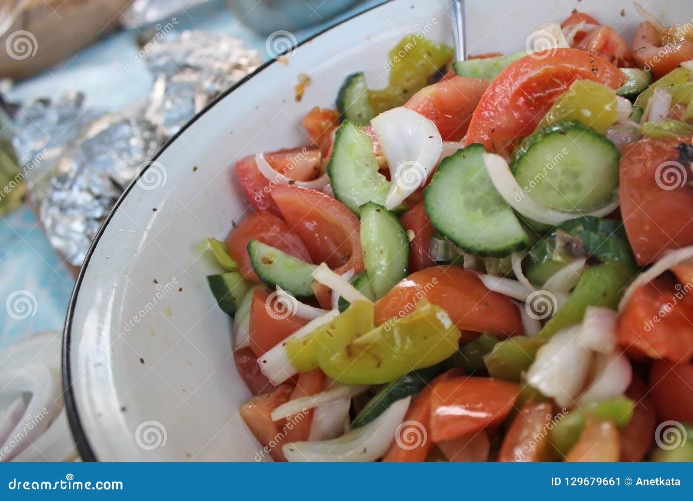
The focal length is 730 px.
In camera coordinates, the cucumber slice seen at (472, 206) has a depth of 0.248 m.
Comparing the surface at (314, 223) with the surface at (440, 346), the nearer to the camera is the surface at (440, 346).
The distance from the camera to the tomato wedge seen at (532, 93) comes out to 0.268 m.
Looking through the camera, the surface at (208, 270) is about 0.286 m away.
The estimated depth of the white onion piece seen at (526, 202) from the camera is 0.246 m.
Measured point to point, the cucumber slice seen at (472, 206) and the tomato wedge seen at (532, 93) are 0.054 m apart.
